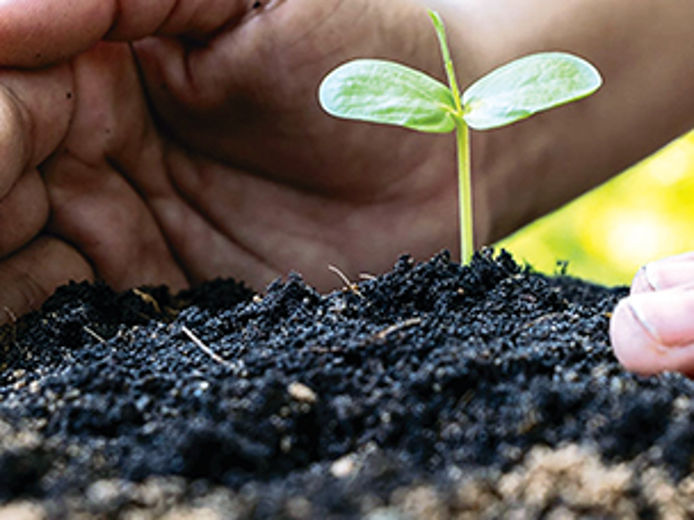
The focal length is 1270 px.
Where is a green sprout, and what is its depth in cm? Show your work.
Position in the image: (453, 106)
Edge pixels: (323, 108), (601, 83)
Size in the image = √((601 - 323)² + (108 - 83)²) = 279 px
Physical size ≈ 5.2 cm
Distance from the camera = focal length · physical size / size in the image = 1270 · 5.2 / 279 = 23.7 cm
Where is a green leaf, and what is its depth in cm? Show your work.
Position in the image: (528, 87)
Edge pixels: (464, 110), (594, 69)
Size in the image = √((594 - 464)² + (110 - 69)²) = 136 px
Physical size ≈ 2.5 cm
Distance from the camera = focal length · physical size / size in the image = 1270 · 2.5 / 136 = 23.3 cm
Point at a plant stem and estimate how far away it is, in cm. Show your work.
Position in the image: (460, 149)
Edge pixels: (439, 14), (471, 258)
Size in the image = √((471 - 439)² + (258 - 14)²) = 246 px
Physical size ≈ 4.8 cm
Distance from the camera = focal length · physical size / size in the image = 1270 · 4.8 / 246 = 24.8 cm
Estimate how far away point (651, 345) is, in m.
0.202
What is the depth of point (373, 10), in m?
0.309
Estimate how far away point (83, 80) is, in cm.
29.5
